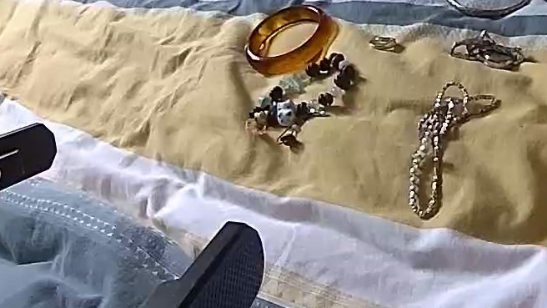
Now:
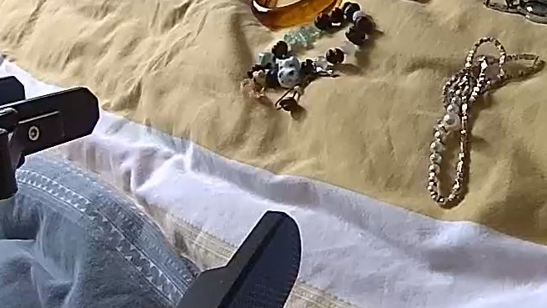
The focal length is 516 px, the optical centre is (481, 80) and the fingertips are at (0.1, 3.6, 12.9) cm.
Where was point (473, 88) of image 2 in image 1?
[442, 124]
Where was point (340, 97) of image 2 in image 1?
[332, 133]
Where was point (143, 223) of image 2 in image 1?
[165, 243]
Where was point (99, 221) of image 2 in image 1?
[125, 243]
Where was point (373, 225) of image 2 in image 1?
[366, 235]
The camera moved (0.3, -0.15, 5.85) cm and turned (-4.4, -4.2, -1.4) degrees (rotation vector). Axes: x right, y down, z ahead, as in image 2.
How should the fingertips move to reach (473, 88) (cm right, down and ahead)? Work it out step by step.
Same point in image 1: (442, 124)
Lens distortion: small
Without the rotation = (442, 124) rotated by (4.4, 4.2, 1.4) degrees = (479, 84)
Disparity in x = 479 − 473 = 6 px, too small to triangulate
Estimated depth ≈ 25.8 cm
Right of the camera = (x − centre x) × depth / focal length = (473 − 481) × 25.8 / 516 = -0.4 cm
Down from the camera = (y − centre y) × depth / focal length = (88 − 80) × 25.8 / 516 = 0.4 cm
From the fingertips = (right, down, depth) − fingertips = (-0.4, 0.4, 25.8) − (0.1, 3.6, 12.9) = (-0.5, -3.2, 12.9) cm
Would the fingertips close on that exact spot? no
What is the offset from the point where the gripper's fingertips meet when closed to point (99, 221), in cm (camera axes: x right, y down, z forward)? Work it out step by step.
Same point in image 1: (125, 243)
Lens distortion: too large to triangulate
Estimated depth ≈ 20.1 cm
Right of the camera ≈ -19.3 cm
Down from the camera ≈ 7.1 cm
From the fingertips = (right, down, depth) − fingertips = (-19.3, 7.1, 20.1) − (0.1, 3.6, 12.9) = (-19.4, 3.5, 7.2) cm
Would the fingertips close on that exact spot? no
